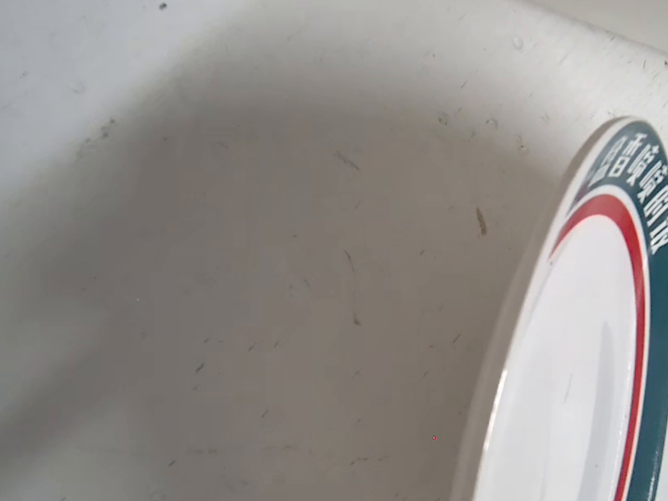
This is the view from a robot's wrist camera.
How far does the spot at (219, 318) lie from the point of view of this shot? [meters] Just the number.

0.146

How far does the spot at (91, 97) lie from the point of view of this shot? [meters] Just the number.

0.137

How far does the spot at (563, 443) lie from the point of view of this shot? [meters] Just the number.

0.138

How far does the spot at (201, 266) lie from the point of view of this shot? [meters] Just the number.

0.145

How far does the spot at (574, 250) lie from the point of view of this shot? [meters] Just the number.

0.128

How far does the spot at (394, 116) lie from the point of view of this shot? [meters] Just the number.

0.161

